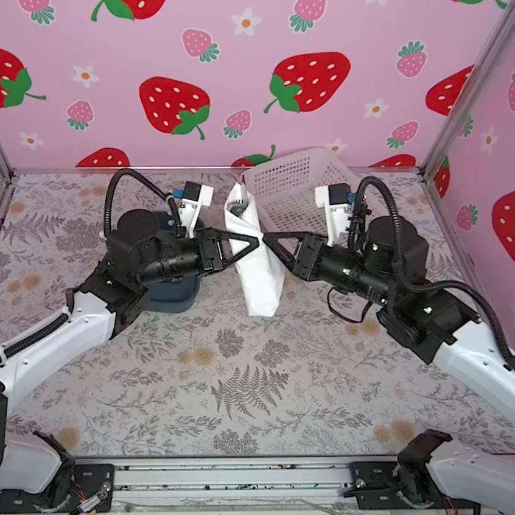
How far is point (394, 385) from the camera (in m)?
0.87
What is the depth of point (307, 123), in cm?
116.4
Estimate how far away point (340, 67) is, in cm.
104.8
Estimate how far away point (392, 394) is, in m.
0.86
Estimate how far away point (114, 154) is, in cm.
125.5
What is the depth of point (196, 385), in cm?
87.0
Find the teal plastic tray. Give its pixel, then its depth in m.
(176, 297), 0.914 m
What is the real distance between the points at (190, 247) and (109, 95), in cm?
59.8
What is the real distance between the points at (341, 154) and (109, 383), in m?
0.85
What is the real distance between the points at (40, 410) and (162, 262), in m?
0.43
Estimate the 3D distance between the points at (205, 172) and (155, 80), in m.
0.29
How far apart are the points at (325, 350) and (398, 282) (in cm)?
43.0
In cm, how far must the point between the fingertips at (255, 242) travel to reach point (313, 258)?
11.2
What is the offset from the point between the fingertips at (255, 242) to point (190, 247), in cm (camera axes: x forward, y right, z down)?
-4.2, -10.4, 0.4
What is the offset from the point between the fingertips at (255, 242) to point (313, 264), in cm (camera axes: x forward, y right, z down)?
-8.7, 6.7, 2.5
